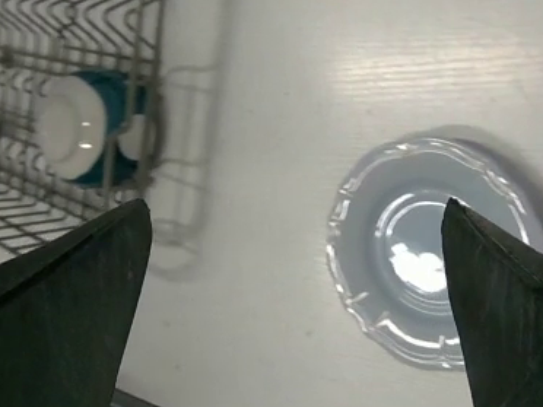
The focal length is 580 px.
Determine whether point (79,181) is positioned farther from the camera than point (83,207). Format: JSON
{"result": false}
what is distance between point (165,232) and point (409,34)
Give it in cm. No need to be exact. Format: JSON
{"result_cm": 29}
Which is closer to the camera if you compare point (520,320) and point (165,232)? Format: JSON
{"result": "point (520,320)"}
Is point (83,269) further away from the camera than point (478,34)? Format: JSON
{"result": false}
